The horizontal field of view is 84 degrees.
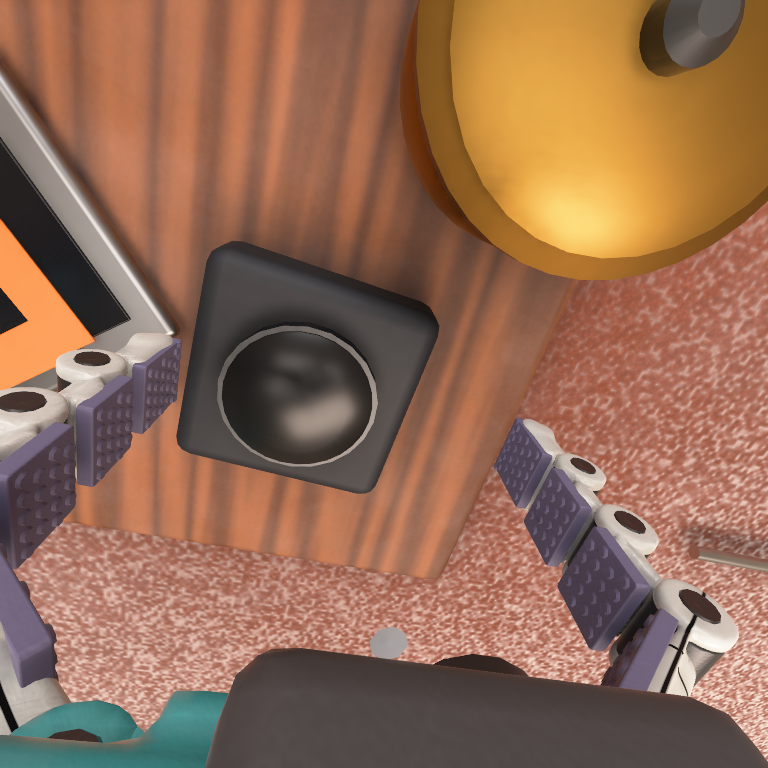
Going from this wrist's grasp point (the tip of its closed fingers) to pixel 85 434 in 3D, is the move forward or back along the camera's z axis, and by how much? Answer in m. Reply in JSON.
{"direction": "back", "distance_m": 0.055}

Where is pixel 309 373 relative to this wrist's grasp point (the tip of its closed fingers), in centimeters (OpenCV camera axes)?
(-1.5, -1.2, 0.0)

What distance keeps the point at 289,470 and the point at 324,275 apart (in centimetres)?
8.3

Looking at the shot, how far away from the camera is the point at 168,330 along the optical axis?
0.18 m

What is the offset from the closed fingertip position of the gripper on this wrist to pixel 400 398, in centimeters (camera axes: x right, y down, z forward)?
(1.8, -0.3, 2.2)

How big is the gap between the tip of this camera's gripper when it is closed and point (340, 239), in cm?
7.1

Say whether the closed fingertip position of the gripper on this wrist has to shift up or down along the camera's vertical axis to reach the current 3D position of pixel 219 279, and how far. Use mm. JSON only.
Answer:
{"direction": "up", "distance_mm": 45}

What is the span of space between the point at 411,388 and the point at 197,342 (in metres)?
0.08

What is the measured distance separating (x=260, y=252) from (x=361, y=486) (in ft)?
0.34

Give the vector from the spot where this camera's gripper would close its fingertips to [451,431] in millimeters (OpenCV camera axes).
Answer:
(45, 15, 65)

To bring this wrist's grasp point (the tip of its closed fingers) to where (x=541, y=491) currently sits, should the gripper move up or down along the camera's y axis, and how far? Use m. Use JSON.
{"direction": "down", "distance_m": 0.024}

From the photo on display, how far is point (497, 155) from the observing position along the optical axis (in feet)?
0.34

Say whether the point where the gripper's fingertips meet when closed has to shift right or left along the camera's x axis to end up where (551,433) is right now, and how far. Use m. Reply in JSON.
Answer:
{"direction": "right", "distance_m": 0.069}

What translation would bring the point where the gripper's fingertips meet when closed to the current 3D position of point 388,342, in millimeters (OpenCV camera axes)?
(13, -24, 11)

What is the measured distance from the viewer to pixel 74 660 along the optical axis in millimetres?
293

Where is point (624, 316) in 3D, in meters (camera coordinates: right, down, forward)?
(0.117, -0.033, 0.207)

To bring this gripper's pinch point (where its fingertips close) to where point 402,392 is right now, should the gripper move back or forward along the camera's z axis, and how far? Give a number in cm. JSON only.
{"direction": "forward", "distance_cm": 2.1}

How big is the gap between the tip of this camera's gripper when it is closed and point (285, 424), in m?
0.03

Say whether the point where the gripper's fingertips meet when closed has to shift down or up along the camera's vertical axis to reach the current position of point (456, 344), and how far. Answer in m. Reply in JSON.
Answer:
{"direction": "up", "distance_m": 0.026}

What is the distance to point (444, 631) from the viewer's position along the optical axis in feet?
0.99
